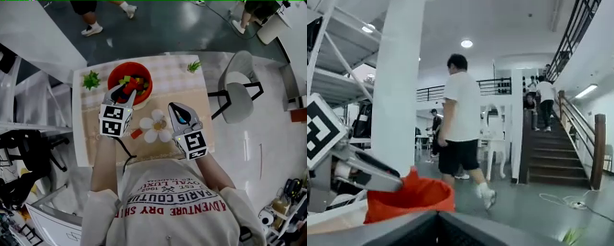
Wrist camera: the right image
Q1. Could you check which is nearer to the camera, the bowl @ (414, 198) or the spot at (525, 142)?
A1. The bowl @ (414, 198)

Q2. Next, the distance between the bowl @ (414, 198) and the spot at (525, 142).
A2. Around 234.9 cm

Q3. quick check: the spot at (481, 46) or the spot at (349, 170) closer to cam?
A3. The spot at (349, 170)

Q4. Distance from camera to the spot at (378, 142): does it exceed 120 cm? True or false?
A4. False

Q5. How far is the spot at (349, 170) from the spot at (378, 142)?
A5. Around 79.8 cm

Q6. Distance from the spot at (544, 57) to the spot at (481, 46)?
A6. Around 289.7 cm

Q7. Range to the spot at (410, 122)?
A7. Around 97.2 cm

Q8. Determine the distance from the spot at (357, 153) to the spot at (410, 122).
A8. Around 79.7 cm

